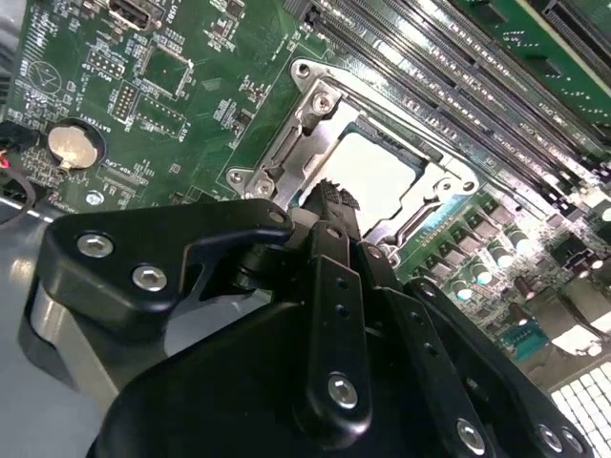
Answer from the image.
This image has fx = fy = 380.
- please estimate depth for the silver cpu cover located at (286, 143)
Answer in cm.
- 16.0 centimetres.
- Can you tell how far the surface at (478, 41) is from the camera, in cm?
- 14.1 centimetres.
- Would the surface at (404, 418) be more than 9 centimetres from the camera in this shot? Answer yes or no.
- No.
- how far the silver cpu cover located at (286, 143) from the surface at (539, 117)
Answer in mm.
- 107 millimetres.
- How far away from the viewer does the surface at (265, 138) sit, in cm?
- 16.5 centimetres.
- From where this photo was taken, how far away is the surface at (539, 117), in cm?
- 15.8 centimetres.
